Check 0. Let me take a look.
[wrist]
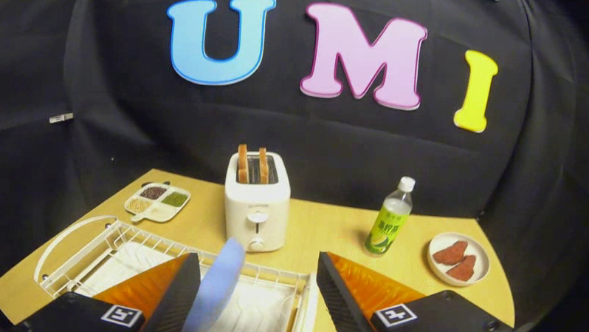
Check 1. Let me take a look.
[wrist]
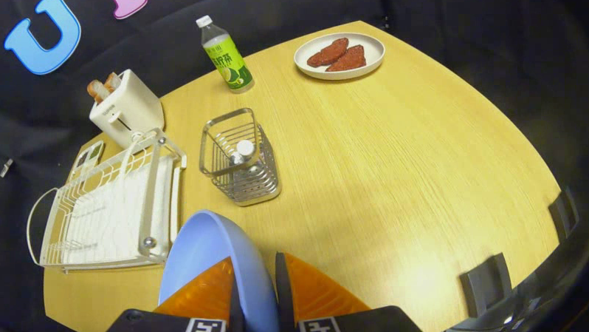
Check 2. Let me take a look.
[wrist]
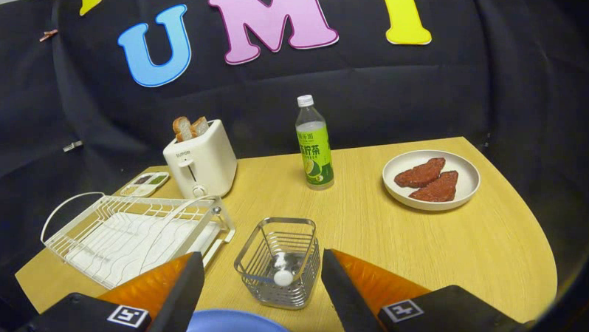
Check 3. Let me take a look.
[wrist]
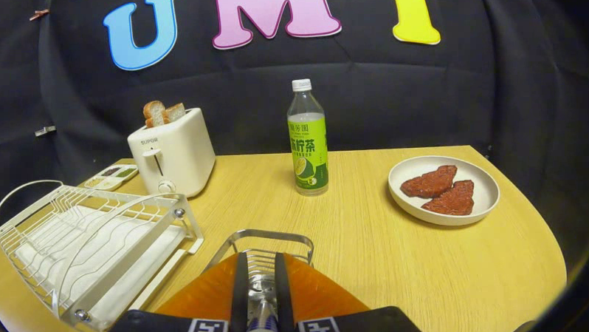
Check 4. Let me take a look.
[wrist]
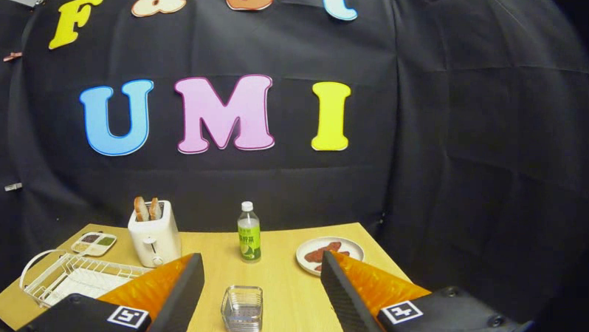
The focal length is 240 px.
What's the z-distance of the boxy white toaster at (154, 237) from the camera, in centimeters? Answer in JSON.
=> {"estimate_cm": 52.1}
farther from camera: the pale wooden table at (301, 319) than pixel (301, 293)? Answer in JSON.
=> {"estimate": false}
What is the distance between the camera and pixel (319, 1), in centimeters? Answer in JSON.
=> {"estimate_cm": 78.1}
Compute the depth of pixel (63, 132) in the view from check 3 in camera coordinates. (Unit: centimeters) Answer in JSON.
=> {"estimate_cm": 67.2}
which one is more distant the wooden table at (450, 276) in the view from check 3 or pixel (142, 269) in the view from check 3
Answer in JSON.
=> {"estimate": "pixel (142, 269) in the view from check 3"}
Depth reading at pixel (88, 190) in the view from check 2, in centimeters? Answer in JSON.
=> {"estimate_cm": 84.1}
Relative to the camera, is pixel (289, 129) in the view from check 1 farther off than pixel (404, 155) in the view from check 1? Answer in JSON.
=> {"estimate": true}
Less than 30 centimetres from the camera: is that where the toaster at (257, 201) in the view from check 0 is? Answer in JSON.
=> {"estimate": false}
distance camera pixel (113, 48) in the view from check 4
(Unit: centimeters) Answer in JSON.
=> {"estimate_cm": 61.5}
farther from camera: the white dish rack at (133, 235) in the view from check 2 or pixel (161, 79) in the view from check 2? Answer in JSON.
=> {"estimate": "pixel (161, 79) in the view from check 2"}
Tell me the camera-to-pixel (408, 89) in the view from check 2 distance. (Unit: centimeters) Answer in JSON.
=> {"estimate_cm": 64.0}
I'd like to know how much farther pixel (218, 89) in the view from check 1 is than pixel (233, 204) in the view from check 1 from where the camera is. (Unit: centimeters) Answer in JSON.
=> {"estimate_cm": 21.4}
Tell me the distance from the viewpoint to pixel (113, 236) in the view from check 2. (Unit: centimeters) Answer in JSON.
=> {"estimate_cm": 42.3}
